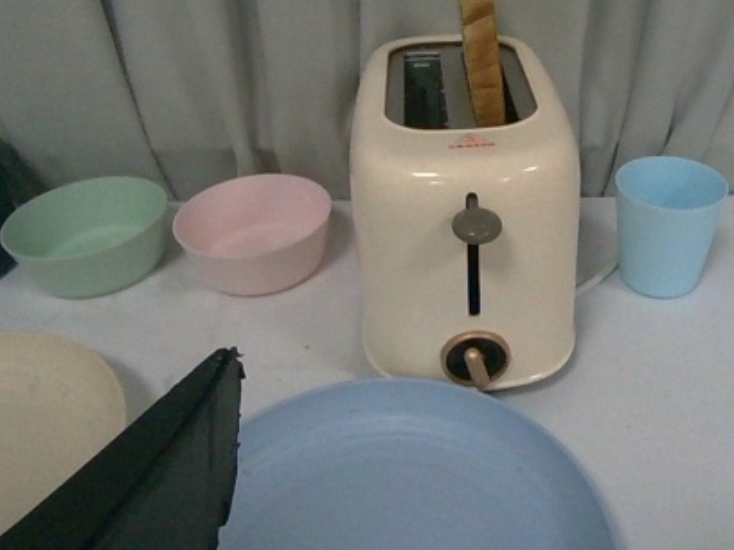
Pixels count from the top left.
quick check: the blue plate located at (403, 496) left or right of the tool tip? To bring the tool in line with the blue plate located at (403, 496), nudge it left.
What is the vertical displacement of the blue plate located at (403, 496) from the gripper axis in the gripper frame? According to the wrist camera, the blue plate located at (403, 496) sits relative to the claw's center line at 25.3cm down.
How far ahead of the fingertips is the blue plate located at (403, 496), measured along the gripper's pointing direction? The approach depth from the fingertips to the blue plate located at (403, 496) is about 16.5cm.
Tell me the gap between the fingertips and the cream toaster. The cream toaster is located 26.4cm from the end effector's fingertips.
